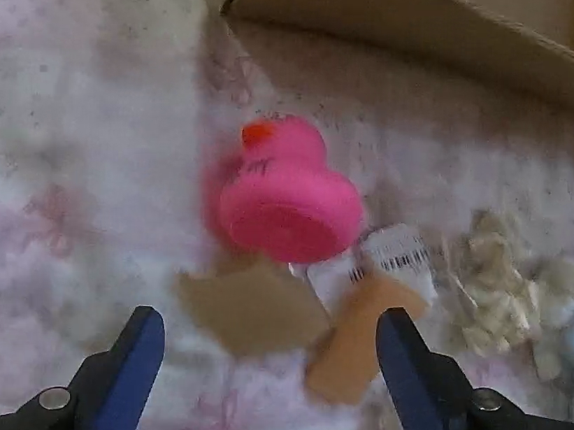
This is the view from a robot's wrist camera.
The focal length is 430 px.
> Which side of the beige scrunchie, left or right from the camera's view, is farther from the pink rubber duck for a hand to reach in?
A: left
B: right
B
> Once the image is turned upside down by a half-turn rotation, is the beige scrunchie on the left or right of the pink rubber duck?
A: left
B: right
A
> If paint floods the photo upward from the bottom, does the pink rubber duck stay clear of it longer than the beige scrunchie?
A: no
B: yes
B
